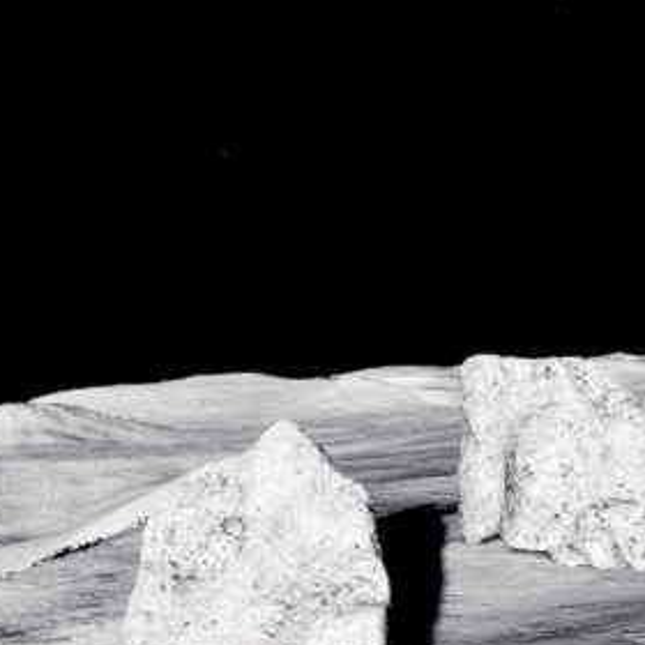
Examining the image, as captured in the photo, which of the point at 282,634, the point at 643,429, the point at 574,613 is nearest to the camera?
the point at 282,634

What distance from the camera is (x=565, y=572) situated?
21.9 metres

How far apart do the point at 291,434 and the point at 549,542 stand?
28.8 ft

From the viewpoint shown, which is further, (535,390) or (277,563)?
(535,390)

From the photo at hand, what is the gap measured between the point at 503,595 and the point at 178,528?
9319 millimetres

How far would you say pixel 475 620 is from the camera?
63.2ft

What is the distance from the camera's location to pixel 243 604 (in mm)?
14950

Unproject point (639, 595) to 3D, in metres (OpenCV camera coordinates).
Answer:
(6.96, 6.27, 18.55)

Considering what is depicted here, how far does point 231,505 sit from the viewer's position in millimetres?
17222

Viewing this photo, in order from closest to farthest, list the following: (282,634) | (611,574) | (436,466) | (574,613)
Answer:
(282,634) → (574,613) → (611,574) → (436,466)

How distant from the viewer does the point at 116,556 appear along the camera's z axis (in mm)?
41878

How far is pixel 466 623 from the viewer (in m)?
19.2

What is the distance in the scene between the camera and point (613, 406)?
2344 cm

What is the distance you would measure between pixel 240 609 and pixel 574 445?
11.2 metres

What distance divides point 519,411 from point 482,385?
206 centimetres

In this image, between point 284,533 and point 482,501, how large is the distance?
1024 cm

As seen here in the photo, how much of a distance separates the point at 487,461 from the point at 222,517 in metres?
10.8

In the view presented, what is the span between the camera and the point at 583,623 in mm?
17186

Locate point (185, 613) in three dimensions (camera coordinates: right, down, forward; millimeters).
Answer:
(-2917, 5984, 14983)

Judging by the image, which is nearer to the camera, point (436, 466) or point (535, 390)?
point (535, 390)

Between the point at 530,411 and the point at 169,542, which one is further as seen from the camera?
the point at 530,411

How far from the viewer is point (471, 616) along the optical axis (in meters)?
19.7

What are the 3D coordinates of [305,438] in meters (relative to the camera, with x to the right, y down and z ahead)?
(-0.60, 2.91, 18.35)
